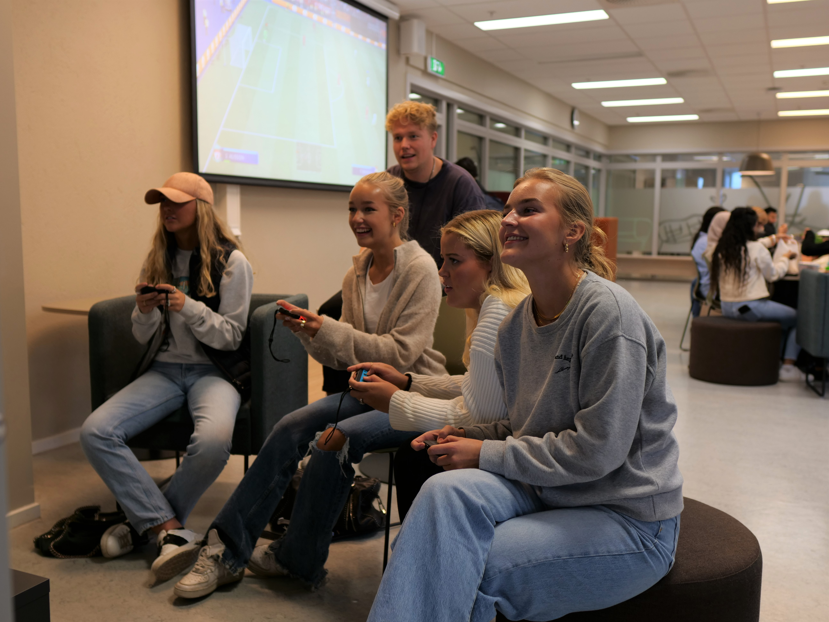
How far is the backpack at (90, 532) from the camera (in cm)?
262.0
